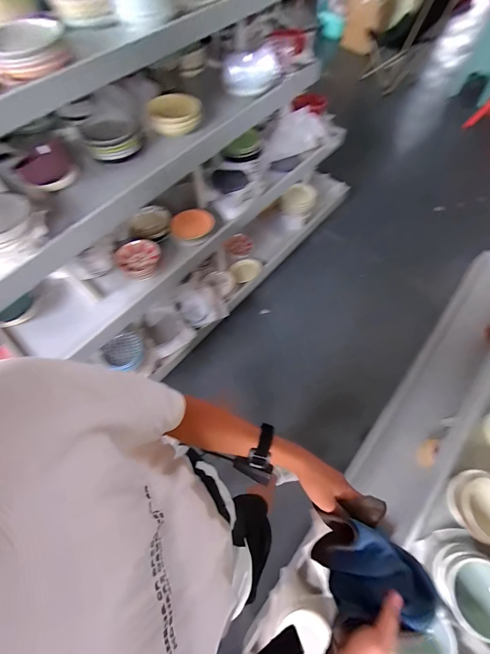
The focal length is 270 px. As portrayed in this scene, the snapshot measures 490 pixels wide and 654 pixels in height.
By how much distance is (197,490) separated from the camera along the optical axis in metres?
0.422

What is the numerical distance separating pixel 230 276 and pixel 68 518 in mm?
1514

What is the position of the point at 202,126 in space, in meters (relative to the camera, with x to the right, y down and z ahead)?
(-0.165, -0.776, 1.061)

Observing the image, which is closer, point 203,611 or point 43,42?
point 203,611

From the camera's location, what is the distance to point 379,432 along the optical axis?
4.477 feet

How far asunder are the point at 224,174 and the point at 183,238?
0.398 m

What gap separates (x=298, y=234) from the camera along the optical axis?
6.174ft

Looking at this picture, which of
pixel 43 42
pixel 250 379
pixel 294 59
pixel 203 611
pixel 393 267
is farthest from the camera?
pixel 393 267

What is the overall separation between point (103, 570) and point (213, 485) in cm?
33.4

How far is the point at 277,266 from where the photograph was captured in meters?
1.821

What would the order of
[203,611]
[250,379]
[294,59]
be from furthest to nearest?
[250,379] > [294,59] > [203,611]

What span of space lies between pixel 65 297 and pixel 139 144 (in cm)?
69.4

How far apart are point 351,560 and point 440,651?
618mm

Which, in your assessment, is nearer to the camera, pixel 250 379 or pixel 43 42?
pixel 43 42

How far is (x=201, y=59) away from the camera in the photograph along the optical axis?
118.3 cm

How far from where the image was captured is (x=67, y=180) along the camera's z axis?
950 millimetres

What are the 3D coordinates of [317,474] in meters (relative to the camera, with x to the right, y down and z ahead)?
(0.121, 0.244, 0.454)

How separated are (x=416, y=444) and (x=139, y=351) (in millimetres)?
1373

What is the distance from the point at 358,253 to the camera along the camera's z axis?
2031mm

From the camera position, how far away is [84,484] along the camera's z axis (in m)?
0.203

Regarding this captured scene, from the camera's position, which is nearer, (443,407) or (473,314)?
(443,407)

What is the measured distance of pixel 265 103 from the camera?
46.81 inches

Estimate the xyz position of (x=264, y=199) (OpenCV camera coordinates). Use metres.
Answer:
(0.097, -0.646, 1.391)
